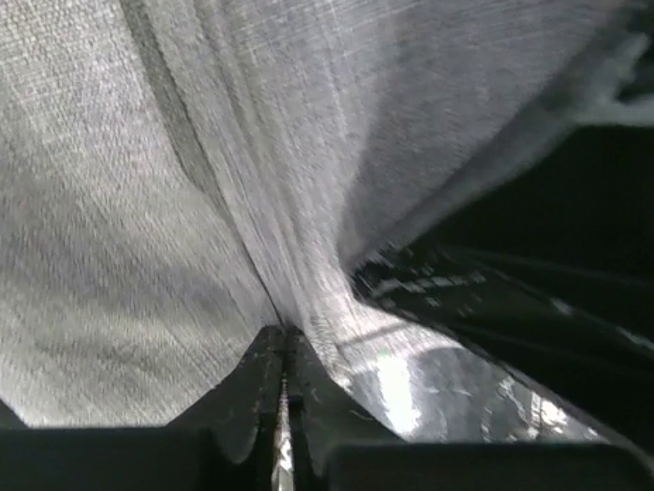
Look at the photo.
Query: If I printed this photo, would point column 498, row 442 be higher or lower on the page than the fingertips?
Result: lower
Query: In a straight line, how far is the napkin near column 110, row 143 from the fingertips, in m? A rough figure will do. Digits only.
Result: 0.07
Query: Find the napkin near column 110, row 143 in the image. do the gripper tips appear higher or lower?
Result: lower
